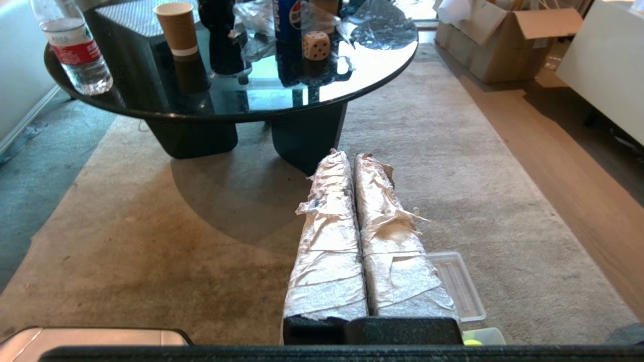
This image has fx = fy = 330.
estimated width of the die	6.3 cm
